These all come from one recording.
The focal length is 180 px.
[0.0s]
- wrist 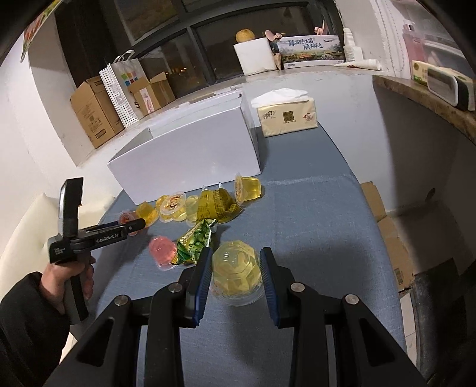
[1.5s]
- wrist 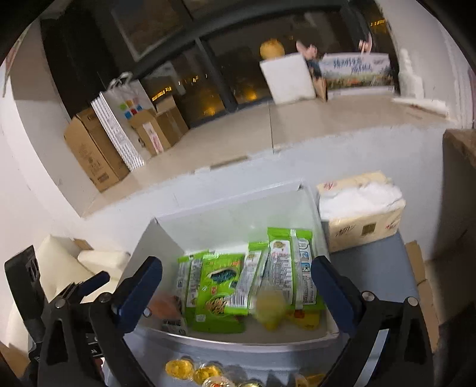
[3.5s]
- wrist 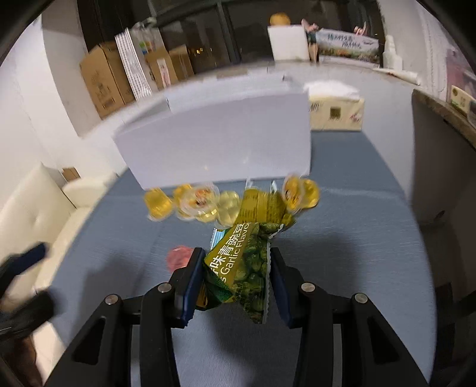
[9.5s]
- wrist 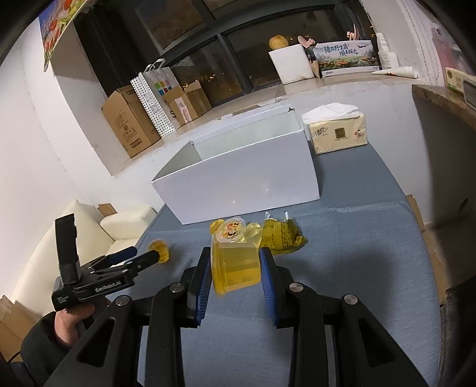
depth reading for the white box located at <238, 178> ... 278 mm
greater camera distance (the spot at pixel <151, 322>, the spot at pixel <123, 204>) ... The spot at pixel <123, 204>
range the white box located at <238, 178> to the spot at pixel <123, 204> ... 1003 mm
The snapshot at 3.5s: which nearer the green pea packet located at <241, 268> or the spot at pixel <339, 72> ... The green pea packet located at <241, 268>
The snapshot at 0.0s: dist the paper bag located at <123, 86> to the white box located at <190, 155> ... 849 mm
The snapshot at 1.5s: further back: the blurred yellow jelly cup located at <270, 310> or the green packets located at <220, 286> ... The green packets
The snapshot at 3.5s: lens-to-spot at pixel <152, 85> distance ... 691 mm
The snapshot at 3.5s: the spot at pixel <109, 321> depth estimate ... 50 mm
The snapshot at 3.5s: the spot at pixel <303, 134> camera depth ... 193 mm
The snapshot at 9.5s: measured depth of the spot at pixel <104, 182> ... 909 mm
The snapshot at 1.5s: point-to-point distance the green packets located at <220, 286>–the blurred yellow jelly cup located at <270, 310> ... 106 mm
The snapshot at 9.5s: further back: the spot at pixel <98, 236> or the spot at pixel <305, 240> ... The spot at pixel <98, 236>
